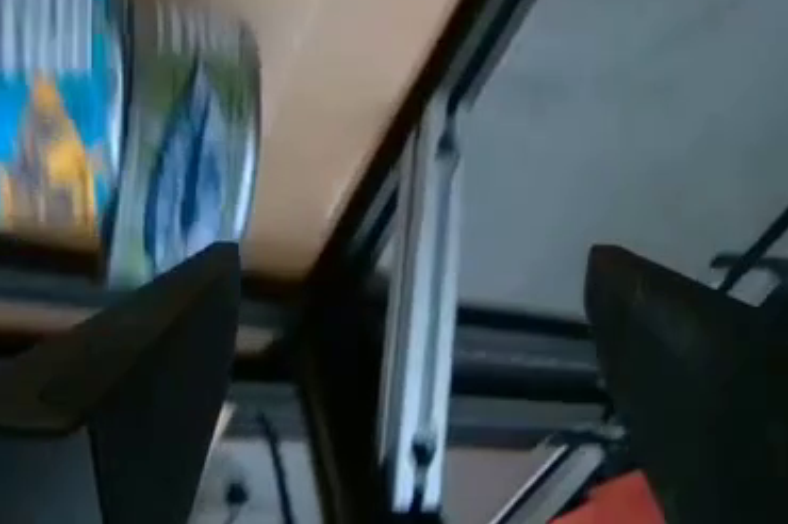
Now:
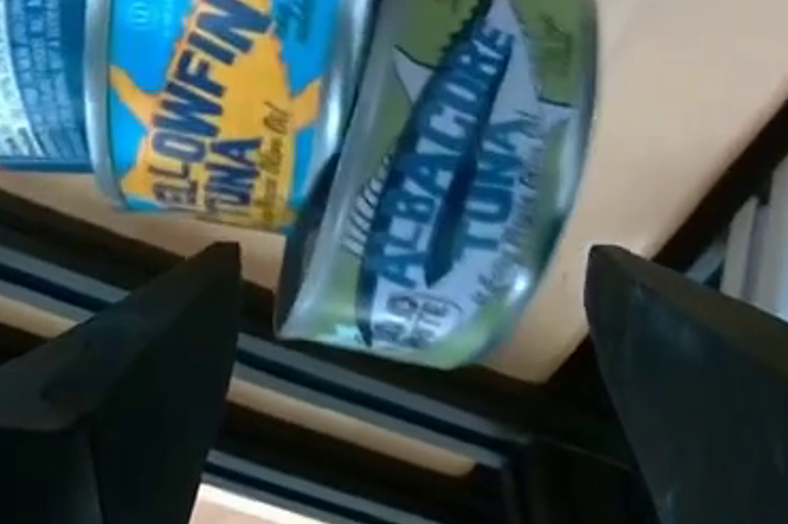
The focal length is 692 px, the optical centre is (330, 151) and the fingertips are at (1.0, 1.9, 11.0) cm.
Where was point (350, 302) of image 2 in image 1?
[142, 255]
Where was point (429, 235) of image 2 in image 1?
[179, 211]
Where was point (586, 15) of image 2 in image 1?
[253, 69]
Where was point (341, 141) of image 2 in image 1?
[120, 177]
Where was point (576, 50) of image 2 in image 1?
[246, 92]
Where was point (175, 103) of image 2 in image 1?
[23, 177]
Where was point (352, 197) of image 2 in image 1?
[139, 204]
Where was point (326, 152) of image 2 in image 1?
[113, 184]
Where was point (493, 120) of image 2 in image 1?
[204, 142]
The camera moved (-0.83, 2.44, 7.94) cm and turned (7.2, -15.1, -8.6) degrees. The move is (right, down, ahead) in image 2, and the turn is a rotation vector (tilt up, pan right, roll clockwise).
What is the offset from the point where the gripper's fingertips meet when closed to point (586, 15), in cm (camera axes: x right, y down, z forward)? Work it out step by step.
Same point in image 1: (253, 69)
Lens distortion: small
Without the rotation = (253, 69) rotated by (-7.2, 15.1, 8.6) degrees = (443, 159)
Parallax in y = 159 - 15 = 144 px
Pixels from centre = 159 - 151 = 8 px
Depth = (focal length * move down - pixels from centre * move ahead) / parallax = (692 * 2.44 - 8 * 7.94) / 144 = (1688.48 - 63.52) / 144 = 1624.96 / 144 = 11.3 cm
Right of the camera = (x - centre x) * depth / focal length = (586 - 330) * 11.3 / 692 = 4.2 cm
Down from the camera = (y - centre y) * depth / focal length = (15 - 151) * 11.3 / 692 = -2.2 cm
From the fingertips = (right, down, depth) - fingertips = (4.2, -2.2, 11.3) - (1.0, 1.9, 11.0) = (3.2, -4.1, 0.3) cm
If I closed now, would that point be between the fingertips? no
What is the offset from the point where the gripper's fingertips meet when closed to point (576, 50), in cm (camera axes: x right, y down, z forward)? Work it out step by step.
Same point in image 1: (246, 92)
Lens distortion: small
Without the rotation = (246, 92) rotated by (-7.2, 15.1, 8.6) degrees = (432, 181)
Parallax in x = 432 - 576 = -144 px
Pixels from centre = 432 - 330 = 102 px
Depth = (focal length * move right - pixels from centre * move ahead) / parallax = (692 * (-0.83) - 102 * 7.94) / (-144) = (-574.36 - 809.88) / (-144) = -1384.24 / (-144) = 9.6 cm
Right of the camera = (x - centre x) * depth / focal length = (576 - 330) * 9.6 / 692 = 3.4 cm
Down from the camera = (y - centre y) * depth / focal length = (50 - 151) * 9.6 / 692 = -1.4 cm
From the fingertips = (right, down, depth) - fingertips = (3.4, -1.4, 9.6) - (1.0, 1.9, 11.0) = (2.4, -3.3, -1.4) cm
If I closed now, would that point be between the fingertips? no
